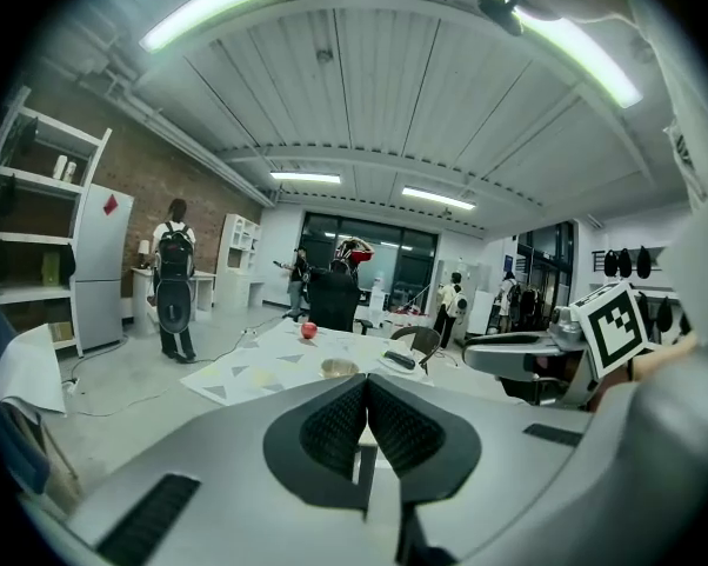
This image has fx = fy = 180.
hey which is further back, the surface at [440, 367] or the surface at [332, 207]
The surface at [332, 207] is farther.
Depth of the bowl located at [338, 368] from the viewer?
0.53 m.
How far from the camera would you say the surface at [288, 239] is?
Estimated at 4.20 m.
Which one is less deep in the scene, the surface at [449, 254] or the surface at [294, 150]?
The surface at [294, 150].
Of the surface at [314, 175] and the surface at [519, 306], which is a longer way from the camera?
The surface at [519, 306] is further.
